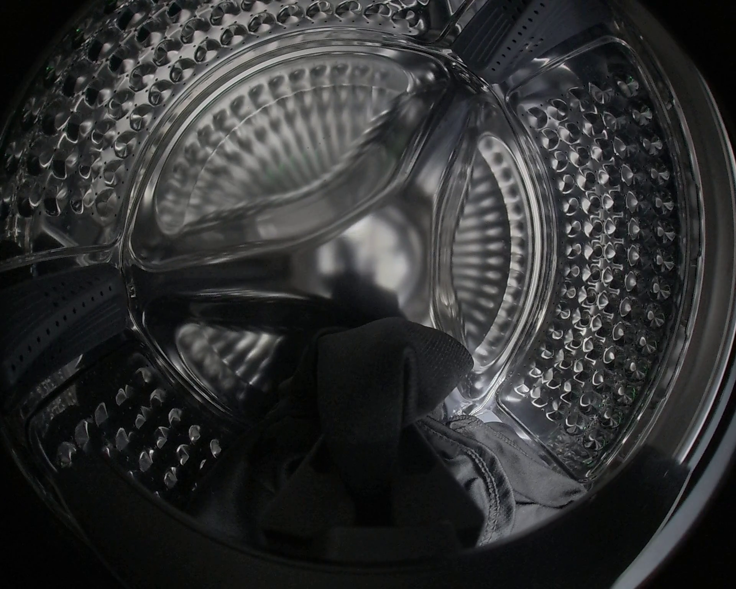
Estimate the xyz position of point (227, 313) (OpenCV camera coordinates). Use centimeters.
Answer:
(-12.1, 1.7, 15.1)

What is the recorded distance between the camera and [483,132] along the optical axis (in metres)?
0.163

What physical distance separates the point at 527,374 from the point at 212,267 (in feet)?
1.226

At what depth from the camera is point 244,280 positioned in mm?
141

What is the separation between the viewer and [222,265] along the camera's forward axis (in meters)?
0.136

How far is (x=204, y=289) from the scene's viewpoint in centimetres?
14.0

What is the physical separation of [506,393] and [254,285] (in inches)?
13.16

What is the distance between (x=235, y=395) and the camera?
0.610 feet

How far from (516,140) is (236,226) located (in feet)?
1.053

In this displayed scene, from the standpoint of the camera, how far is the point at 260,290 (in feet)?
0.478

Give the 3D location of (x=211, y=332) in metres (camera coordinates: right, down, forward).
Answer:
(-0.151, 0.037, 0.161)

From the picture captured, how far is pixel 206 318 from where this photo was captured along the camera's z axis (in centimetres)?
15.3

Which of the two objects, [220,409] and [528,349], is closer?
[220,409]

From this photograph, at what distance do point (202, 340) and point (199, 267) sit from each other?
78 millimetres

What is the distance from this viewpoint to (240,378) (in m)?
0.186

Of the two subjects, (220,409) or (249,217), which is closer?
(249,217)
